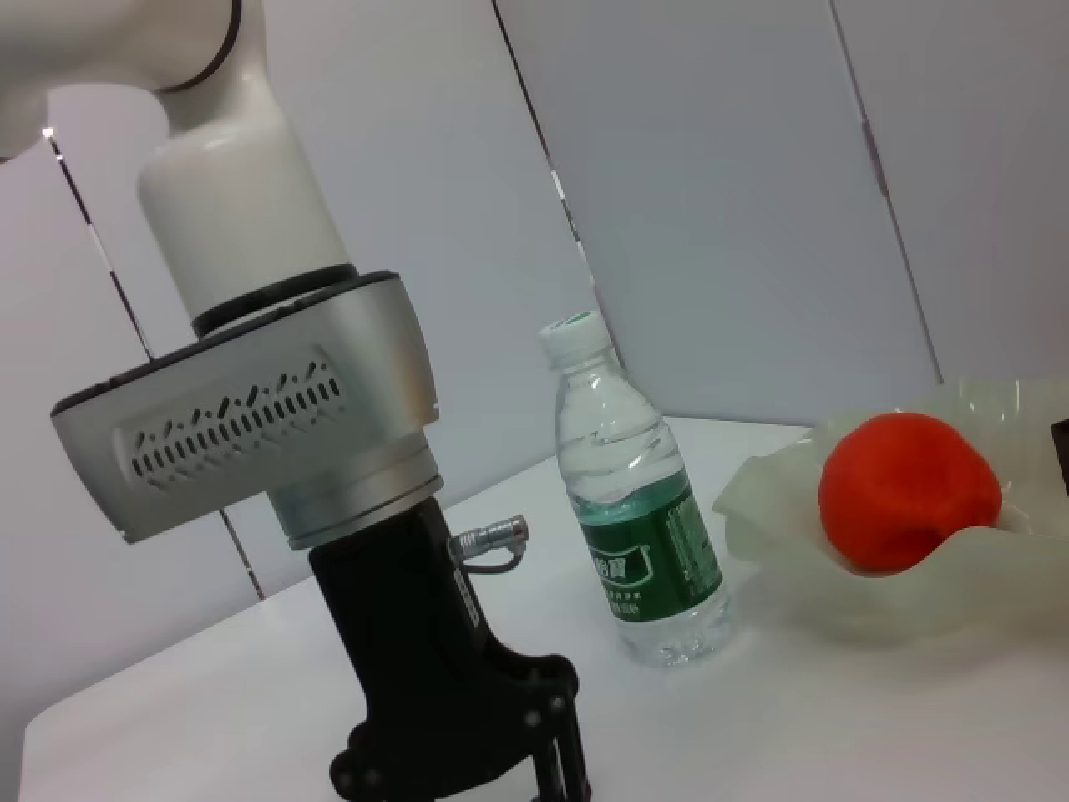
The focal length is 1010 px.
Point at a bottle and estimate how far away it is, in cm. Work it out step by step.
Pixel: (618, 451)
Endpoints: (571, 318), (687, 660)
Size in pixels = √((687 - 571)² + (660 - 318)²) = 361 px
Actual size ≈ 17.6 cm
Depth = focal length × actual size / size in pixels = 1010 × 17.6 / 361 = 49.2 cm
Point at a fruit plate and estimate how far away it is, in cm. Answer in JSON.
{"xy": [1004, 572], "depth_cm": 41.3}
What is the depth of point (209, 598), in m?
0.861
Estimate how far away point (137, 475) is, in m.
0.315
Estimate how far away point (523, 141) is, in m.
0.964
